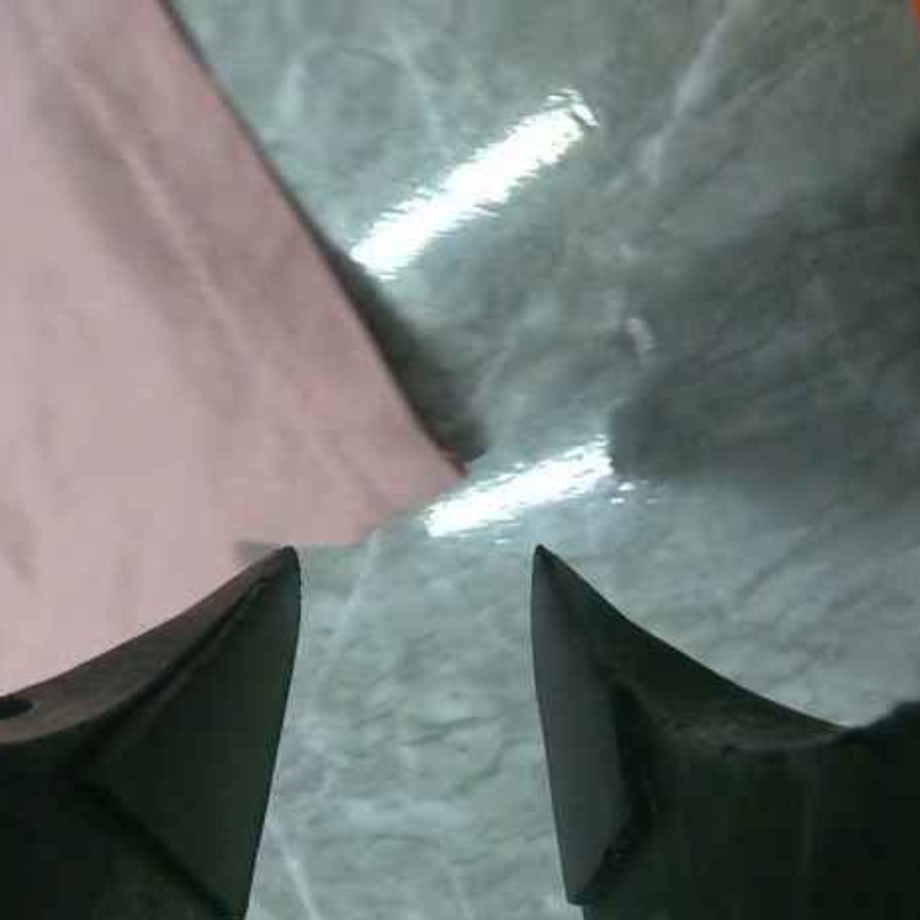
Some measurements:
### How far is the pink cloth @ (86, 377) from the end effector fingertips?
Around 12.6 centimetres, I'd say.

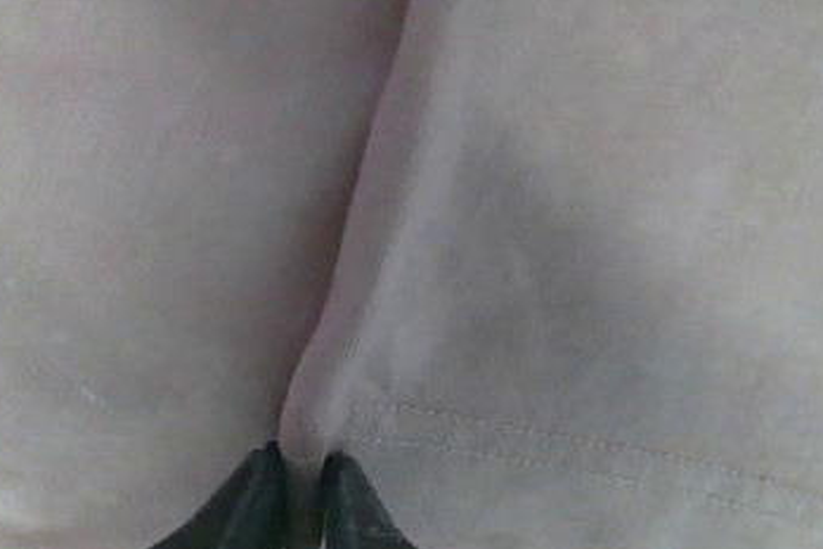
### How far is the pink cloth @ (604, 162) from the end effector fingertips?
Around 6.6 centimetres, I'd say.

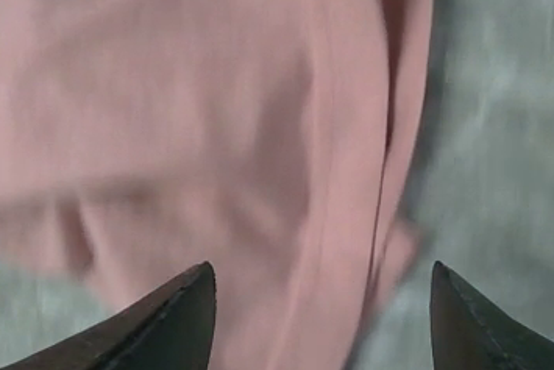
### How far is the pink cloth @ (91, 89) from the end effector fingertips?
Around 10.3 centimetres, I'd say.

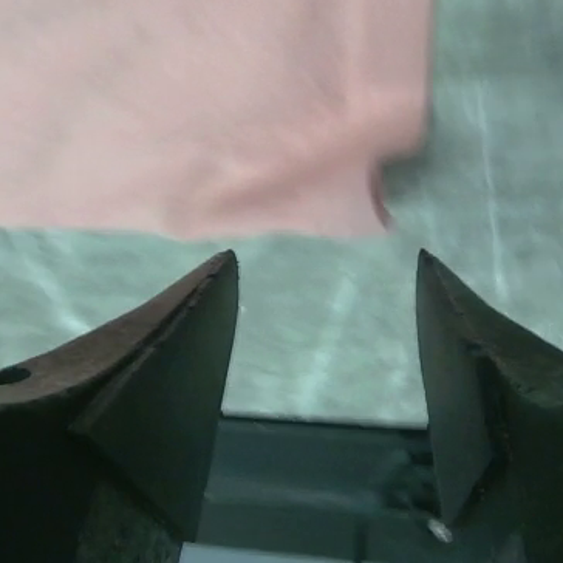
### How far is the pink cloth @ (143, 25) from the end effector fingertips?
Around 11.4 centimetres, I'd say.

